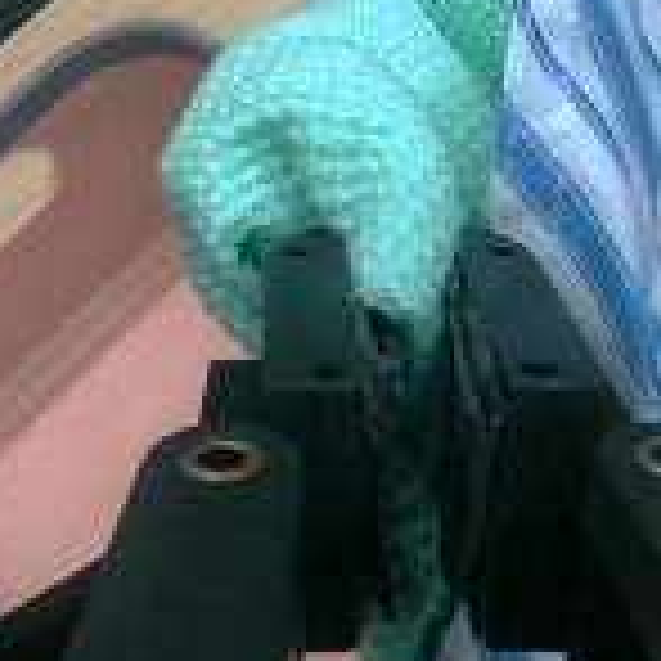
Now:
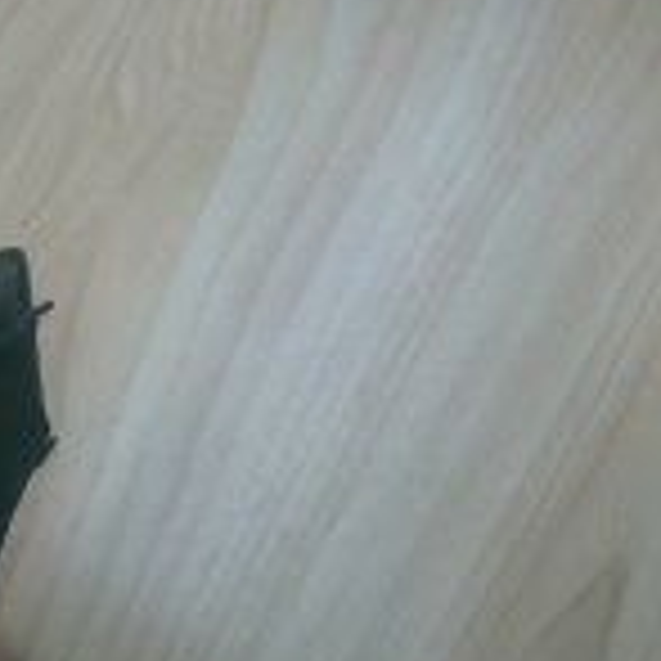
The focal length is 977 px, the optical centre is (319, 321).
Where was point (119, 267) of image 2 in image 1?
out of view
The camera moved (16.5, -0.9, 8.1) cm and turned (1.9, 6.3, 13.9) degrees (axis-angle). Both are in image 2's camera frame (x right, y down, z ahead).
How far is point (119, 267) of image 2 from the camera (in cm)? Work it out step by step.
In image 1: out of view, so can't triangulate
Estimated depth ≈ 22.6 cm
